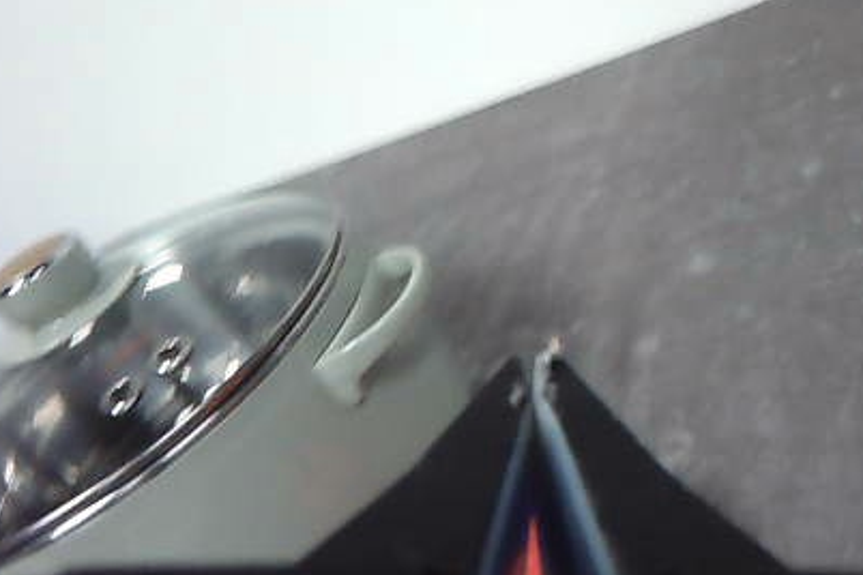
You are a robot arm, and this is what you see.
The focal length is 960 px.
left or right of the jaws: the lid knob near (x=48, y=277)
Left.

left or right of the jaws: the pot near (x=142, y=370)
Left.

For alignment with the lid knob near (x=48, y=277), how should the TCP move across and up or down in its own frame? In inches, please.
Left by 7.9 inches, down by 4.2 inches.

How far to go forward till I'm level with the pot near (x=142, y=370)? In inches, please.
10.8 inches.

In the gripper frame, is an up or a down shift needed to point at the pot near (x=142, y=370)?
Down.

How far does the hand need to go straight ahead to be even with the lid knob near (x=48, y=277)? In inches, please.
9.8 inches.

